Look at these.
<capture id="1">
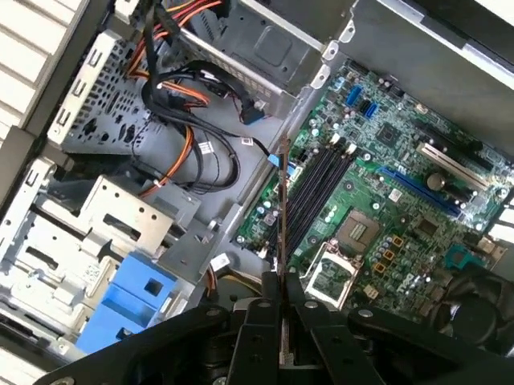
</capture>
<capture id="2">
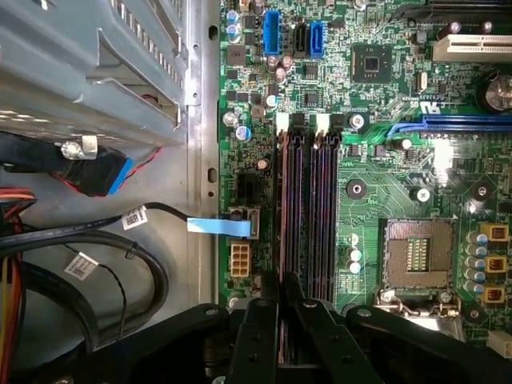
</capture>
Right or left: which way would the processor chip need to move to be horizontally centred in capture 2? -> Left.
